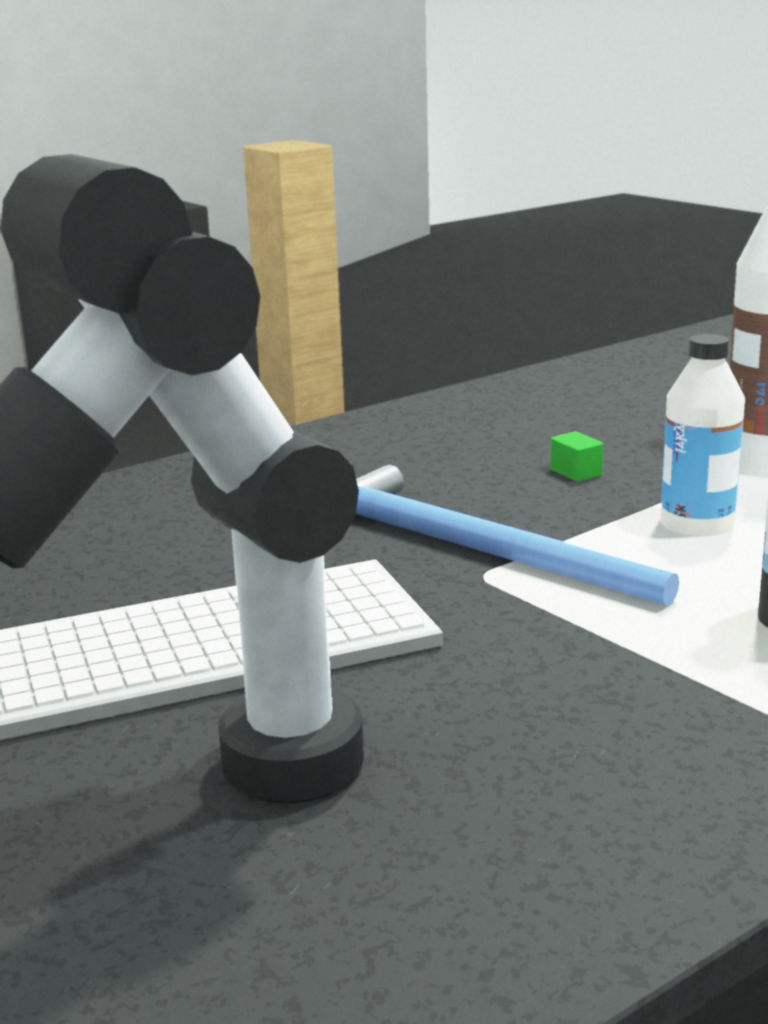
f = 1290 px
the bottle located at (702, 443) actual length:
16.3 centimeters.
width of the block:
4.7 centimeters.
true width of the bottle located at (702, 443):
5.9 centimeters.
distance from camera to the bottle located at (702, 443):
102.5 centimeters.
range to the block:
117.1 centimeters.
